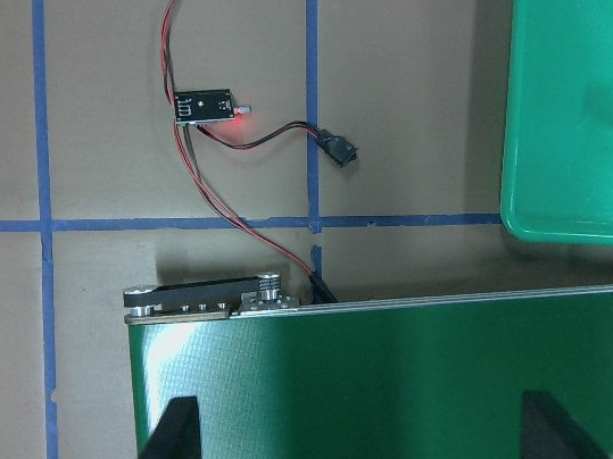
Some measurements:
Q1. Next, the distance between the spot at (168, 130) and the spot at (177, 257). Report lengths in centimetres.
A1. 11.6

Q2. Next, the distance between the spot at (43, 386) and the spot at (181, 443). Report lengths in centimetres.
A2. 42.4

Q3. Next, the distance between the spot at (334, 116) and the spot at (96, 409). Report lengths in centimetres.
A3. 34.7

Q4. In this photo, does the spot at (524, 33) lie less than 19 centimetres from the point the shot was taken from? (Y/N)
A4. N

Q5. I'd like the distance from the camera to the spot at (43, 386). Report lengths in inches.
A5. 19.2

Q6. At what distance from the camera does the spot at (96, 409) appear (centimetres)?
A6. 49.0

